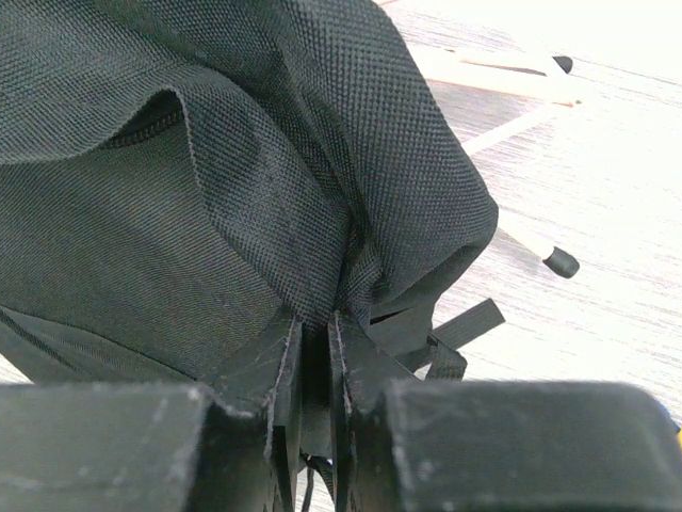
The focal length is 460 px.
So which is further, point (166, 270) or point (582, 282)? point (582, 282)
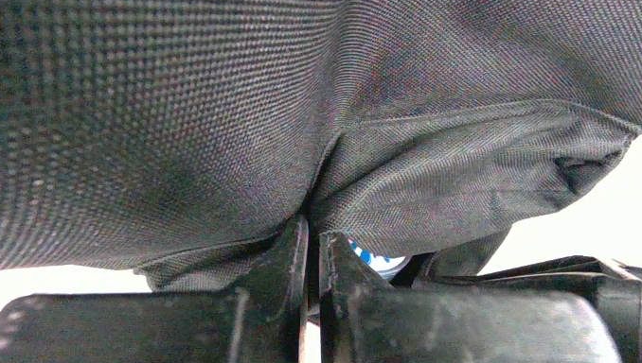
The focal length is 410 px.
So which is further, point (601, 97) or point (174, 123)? point (601, 97)
